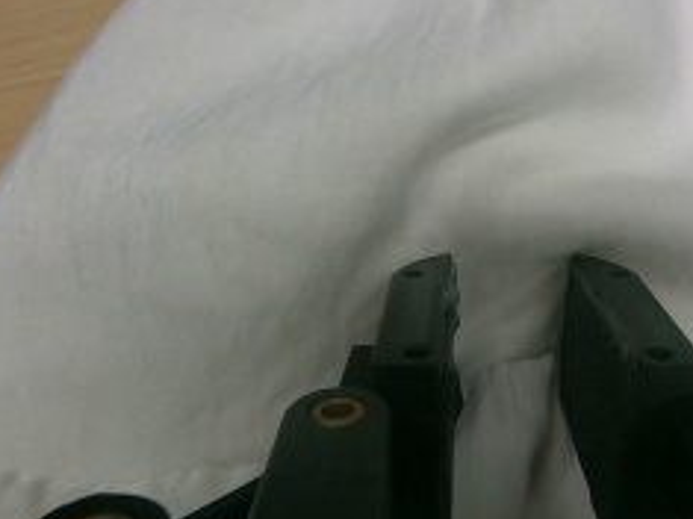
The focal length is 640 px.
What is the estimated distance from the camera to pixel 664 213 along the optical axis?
0.324ft

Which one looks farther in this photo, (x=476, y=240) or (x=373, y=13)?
(x=373, y=13)

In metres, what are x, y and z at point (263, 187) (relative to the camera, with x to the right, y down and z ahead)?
(-0.014, -0.013, 0.122)

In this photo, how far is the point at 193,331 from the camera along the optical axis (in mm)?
108

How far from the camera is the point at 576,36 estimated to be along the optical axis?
0.130 meters

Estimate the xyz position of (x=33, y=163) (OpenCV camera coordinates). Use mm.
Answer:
(-60, -19, 139)

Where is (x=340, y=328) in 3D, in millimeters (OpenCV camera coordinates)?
(-1, 11, 104)

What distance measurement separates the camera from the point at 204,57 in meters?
0.151

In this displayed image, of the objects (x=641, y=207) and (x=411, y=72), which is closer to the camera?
(x=641, y=207)

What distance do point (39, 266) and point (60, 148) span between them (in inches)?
1.16

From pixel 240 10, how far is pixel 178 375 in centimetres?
9.4

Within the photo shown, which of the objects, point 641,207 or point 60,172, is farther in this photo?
point 60,172

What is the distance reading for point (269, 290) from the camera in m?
0.109

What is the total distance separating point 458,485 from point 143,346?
0.180 ft

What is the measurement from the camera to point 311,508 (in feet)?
0.193

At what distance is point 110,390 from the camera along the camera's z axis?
10.6 cm

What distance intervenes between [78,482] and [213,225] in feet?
0.152

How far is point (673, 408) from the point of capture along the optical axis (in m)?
0.069

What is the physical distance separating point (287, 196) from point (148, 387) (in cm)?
4.0

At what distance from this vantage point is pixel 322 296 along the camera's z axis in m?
0.107
